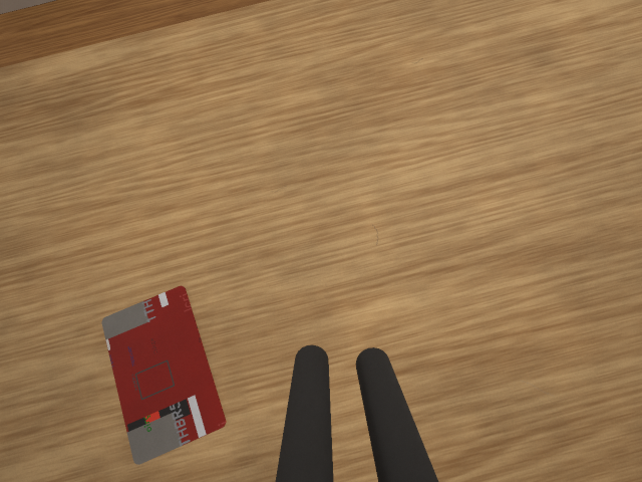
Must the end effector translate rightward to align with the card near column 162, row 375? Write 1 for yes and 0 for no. 0
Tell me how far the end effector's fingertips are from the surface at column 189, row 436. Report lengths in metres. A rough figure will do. 0.13
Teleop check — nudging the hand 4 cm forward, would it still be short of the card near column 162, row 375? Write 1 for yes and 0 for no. 1
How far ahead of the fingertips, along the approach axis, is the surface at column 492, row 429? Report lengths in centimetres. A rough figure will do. 6
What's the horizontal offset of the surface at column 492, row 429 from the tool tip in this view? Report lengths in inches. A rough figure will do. right: 3
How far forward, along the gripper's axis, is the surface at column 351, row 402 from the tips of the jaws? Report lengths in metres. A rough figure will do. 0.06
